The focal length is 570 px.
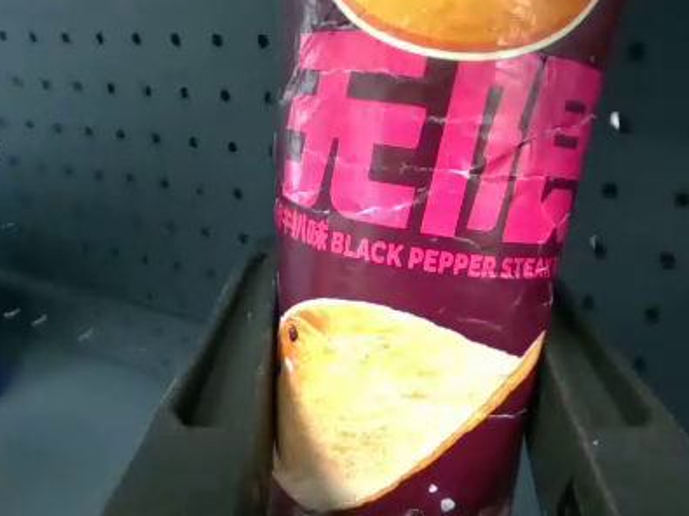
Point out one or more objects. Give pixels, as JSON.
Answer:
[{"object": "tube", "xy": [435, 305]}]

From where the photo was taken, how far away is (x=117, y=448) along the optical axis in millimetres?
346

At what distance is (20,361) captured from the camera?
1.331 feet

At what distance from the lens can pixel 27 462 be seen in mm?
336

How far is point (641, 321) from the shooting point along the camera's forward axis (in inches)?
9.03

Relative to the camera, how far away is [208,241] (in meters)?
0.318

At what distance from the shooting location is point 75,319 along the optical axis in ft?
1.328

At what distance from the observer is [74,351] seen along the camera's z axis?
41.4 centimetres

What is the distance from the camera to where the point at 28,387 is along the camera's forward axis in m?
0.386
